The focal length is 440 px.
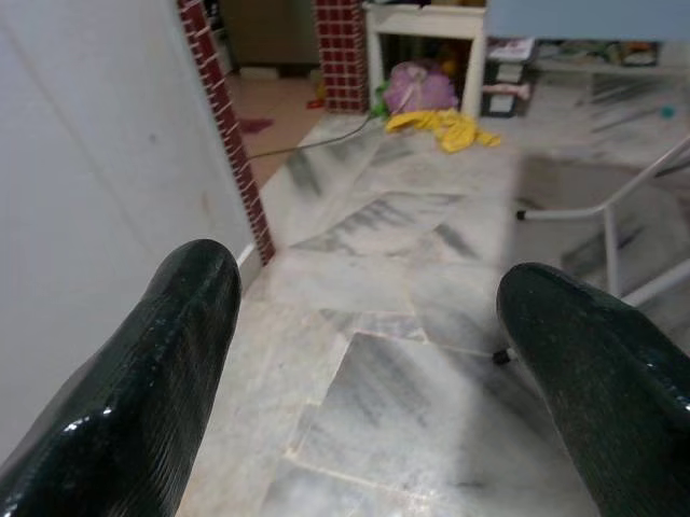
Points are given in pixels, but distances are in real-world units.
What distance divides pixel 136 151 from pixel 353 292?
1.958ft

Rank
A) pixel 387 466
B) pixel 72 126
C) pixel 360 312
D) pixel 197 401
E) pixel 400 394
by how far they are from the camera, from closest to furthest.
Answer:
1. pixel 197 401
2. pixel 72 126
3. pixel 387 466
4. pixel 400 394
5. pixel 360 312

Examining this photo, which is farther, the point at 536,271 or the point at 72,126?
the point at 72,126

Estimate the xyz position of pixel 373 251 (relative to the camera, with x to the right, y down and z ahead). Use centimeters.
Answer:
(6.4, -2.3, 122.7)

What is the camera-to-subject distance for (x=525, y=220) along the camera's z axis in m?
1.26

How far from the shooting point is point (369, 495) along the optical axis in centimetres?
78.1

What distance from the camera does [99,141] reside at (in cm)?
68.7

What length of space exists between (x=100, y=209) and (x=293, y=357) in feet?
1.67

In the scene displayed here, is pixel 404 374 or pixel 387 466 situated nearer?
pixel 387 466

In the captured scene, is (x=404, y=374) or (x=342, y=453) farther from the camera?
(x=404, y=374)

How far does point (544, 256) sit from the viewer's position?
3.770ft

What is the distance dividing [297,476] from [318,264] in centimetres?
56.0

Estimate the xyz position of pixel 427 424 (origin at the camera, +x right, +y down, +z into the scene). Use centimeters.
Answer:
(15.2, 32.8, 86.3)

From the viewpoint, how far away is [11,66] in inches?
21.52

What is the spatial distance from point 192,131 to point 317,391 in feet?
1.98

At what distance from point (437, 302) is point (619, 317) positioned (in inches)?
40.24

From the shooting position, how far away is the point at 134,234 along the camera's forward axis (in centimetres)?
79.3

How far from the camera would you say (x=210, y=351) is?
81mm

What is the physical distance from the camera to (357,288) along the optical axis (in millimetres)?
1133

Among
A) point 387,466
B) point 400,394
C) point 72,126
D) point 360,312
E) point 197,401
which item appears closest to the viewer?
point 197,401

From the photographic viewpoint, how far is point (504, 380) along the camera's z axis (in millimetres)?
915

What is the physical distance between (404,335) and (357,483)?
339 mm

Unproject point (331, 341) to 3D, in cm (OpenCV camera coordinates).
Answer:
(-4.5, 19.3, 102.2)
